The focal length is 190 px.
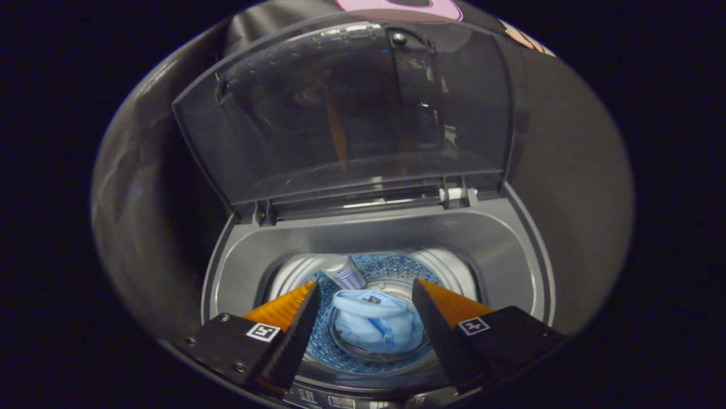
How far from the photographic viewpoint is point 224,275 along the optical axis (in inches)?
7.07

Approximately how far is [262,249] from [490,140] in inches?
14.56

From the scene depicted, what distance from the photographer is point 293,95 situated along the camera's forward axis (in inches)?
7.34

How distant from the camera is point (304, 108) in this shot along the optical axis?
19.5 cm

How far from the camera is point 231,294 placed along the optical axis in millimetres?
166

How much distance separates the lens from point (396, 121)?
19.8 centimetres

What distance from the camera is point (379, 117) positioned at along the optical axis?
196 mm

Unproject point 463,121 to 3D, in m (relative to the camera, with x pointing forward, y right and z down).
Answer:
(0.198, 0.127, -0.139)

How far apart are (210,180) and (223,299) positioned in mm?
226

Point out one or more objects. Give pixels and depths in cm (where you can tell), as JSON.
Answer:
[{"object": "drum", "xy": [397, 266]}, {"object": "washing machine", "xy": [238, 266], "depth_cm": 19.7}, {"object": "light blue garment", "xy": [377, 327]}]

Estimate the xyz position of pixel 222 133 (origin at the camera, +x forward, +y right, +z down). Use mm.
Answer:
(222, -259, -160)

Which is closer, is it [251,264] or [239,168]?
[251,264]

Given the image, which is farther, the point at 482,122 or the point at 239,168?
the point at 239,168

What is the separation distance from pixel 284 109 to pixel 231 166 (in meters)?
0.146

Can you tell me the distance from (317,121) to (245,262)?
235 mm

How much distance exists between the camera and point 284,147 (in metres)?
0.226

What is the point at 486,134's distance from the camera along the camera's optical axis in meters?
0.205

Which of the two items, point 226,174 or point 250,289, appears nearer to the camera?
point 250,289
